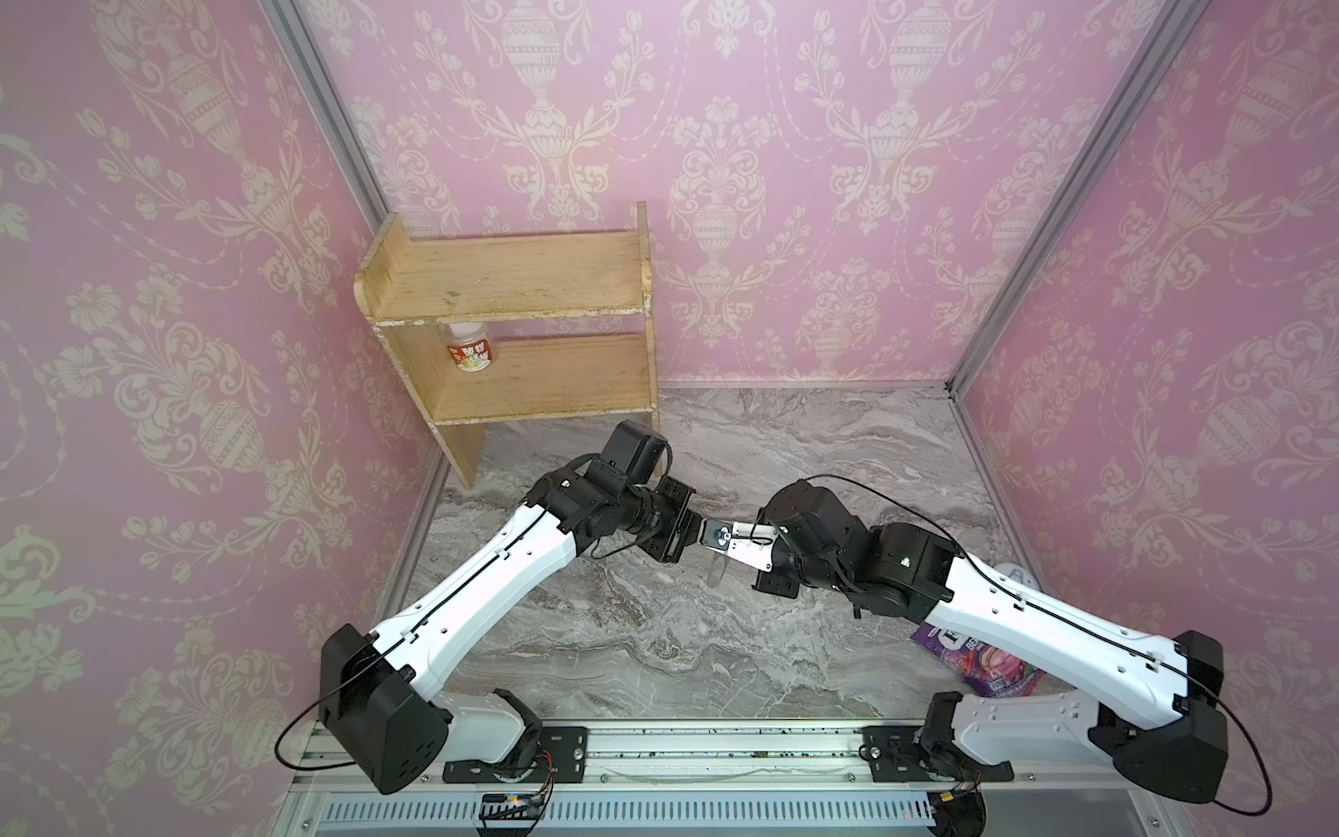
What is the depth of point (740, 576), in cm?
92.6
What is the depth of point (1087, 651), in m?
0.420
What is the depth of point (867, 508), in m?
1.018
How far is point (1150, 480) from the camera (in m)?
0.764
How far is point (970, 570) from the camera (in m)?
0.466
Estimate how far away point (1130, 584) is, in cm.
79.4
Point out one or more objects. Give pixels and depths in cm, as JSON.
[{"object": "wooden two-tier shelf", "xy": [528, 327], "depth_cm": 115.7}]
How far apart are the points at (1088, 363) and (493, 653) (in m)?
1.109
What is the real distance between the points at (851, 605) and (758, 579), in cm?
37.4
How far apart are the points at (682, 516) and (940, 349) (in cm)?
86.1
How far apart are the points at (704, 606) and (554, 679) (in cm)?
26.7
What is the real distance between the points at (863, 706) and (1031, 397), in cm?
68.3
